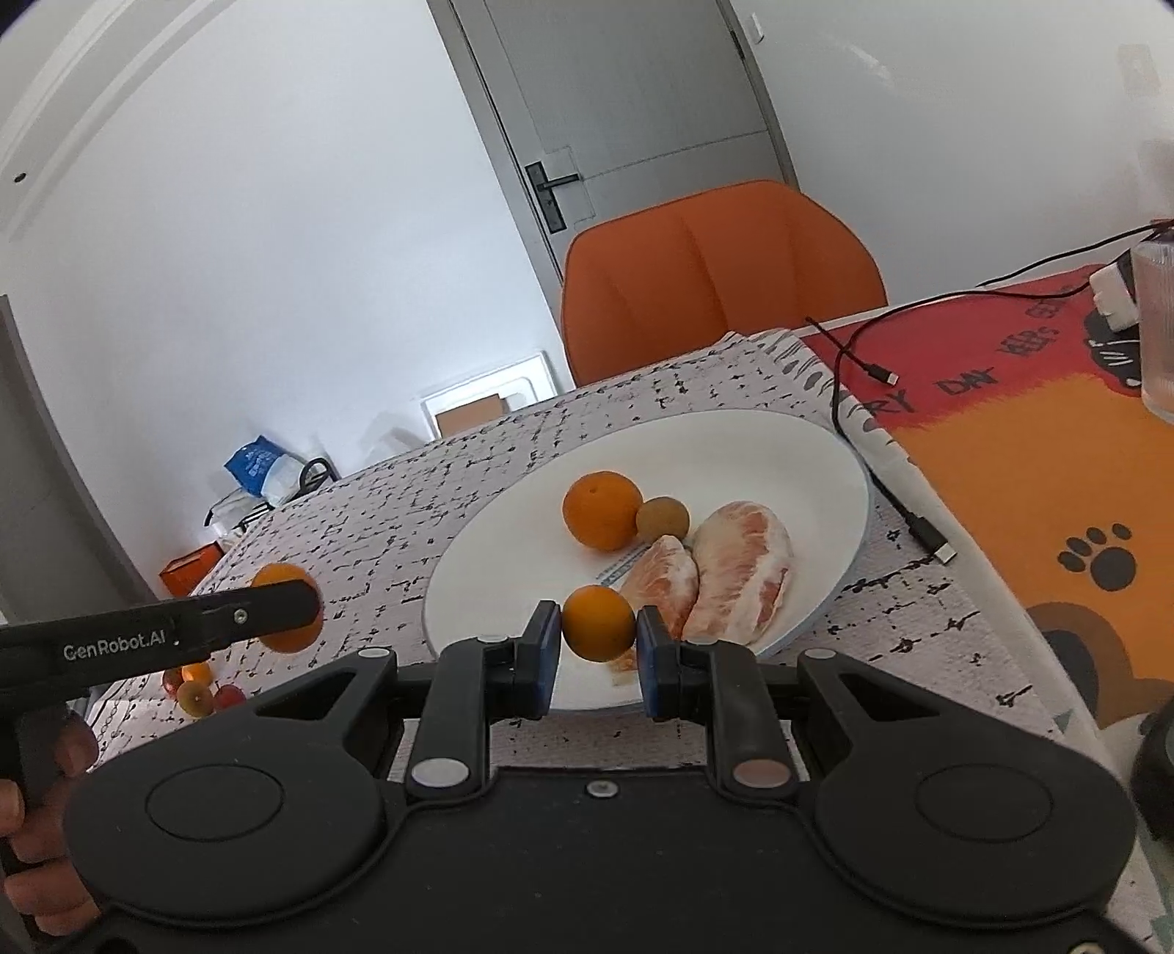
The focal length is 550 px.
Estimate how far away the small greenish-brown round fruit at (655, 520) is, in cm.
26.5
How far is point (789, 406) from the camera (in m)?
0.365
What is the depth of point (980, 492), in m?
0.231
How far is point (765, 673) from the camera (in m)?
0.091
